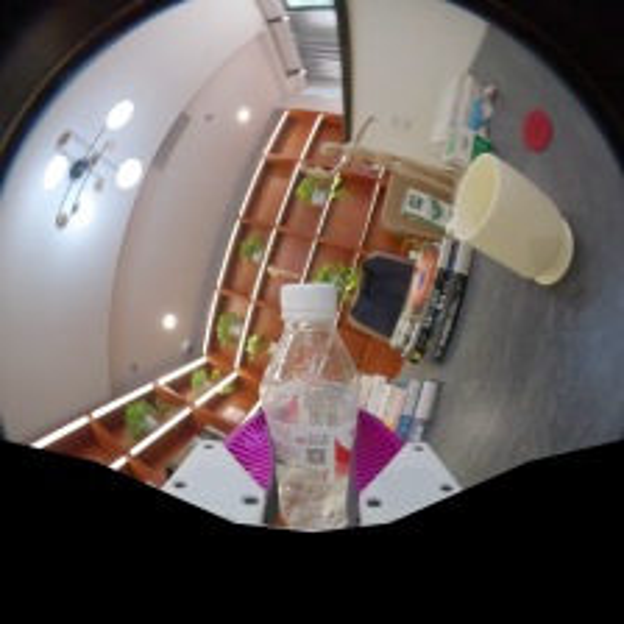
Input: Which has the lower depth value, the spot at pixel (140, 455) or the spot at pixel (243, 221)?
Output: spot at pixel (140, 455)
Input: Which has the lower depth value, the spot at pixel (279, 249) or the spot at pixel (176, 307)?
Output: spot at pixel (176, 307)
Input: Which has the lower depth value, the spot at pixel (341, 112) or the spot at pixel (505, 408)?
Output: spot at pixel (505, 408)
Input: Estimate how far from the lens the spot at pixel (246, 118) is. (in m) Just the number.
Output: 1.85
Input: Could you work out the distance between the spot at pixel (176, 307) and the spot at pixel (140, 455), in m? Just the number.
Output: 1.47
